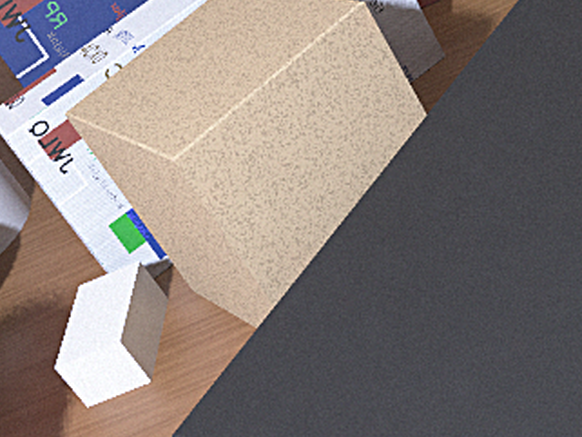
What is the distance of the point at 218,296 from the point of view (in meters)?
0.514

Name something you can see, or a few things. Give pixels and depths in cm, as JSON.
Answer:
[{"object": "box", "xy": [251, 135], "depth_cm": 43.7}]

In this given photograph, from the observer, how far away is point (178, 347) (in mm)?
519

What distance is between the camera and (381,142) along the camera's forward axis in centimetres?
46.3

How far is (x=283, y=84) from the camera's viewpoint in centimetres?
43.9

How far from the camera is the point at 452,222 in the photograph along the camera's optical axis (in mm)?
404

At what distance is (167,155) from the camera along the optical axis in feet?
1.409

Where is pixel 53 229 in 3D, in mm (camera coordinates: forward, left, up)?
(656, 112, -5)

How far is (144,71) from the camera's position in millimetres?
494

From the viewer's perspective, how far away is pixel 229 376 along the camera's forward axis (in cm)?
40.1

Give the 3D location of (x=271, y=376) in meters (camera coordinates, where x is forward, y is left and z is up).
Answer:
(0.390, 0.006, -0.045)
